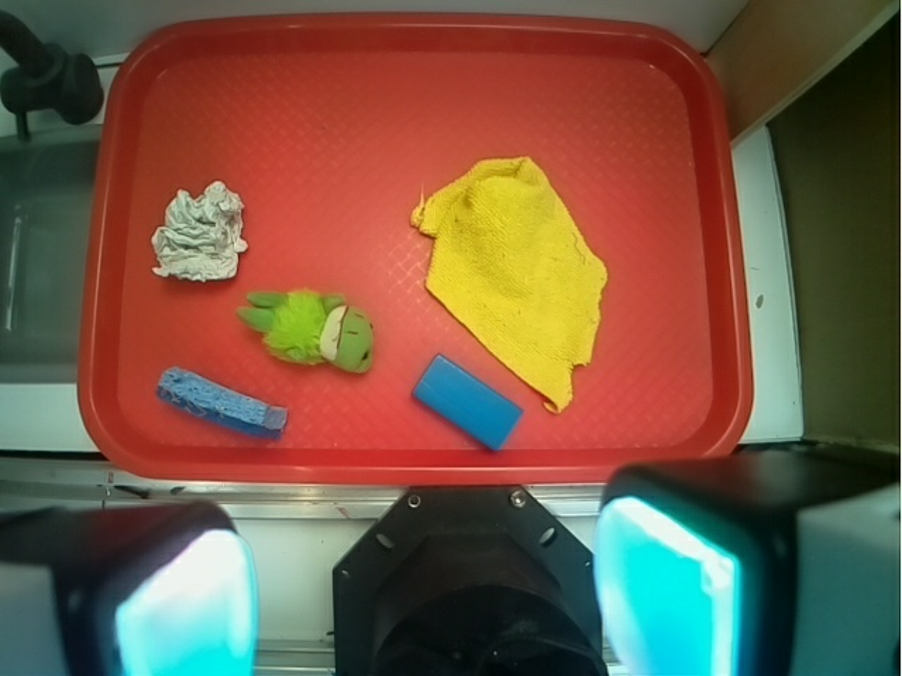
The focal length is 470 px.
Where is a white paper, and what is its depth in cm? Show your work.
Location: (199, 235)
Endpoints: (153, 234), (241, 230)
Apparent span = √((241 − 153)² + (234 − 230)²) = 88 px
True span ≈ 5.1 cm
Distance from the camera = focal length × true span ÷ apparent span = 470 × 5.1 ÷ 88 = 27.2 cm
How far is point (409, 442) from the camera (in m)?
0.279
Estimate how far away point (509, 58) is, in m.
0.301
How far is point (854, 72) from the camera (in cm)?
23.0
